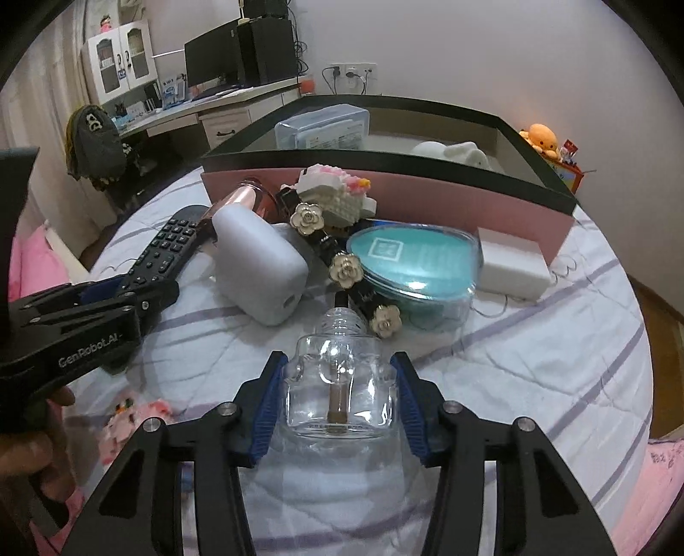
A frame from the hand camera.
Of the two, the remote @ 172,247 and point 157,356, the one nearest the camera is point 157,356.
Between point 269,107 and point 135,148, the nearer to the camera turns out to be point 269,107.
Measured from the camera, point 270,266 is 118 millimetres away.
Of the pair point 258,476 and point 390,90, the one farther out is point 390,90.
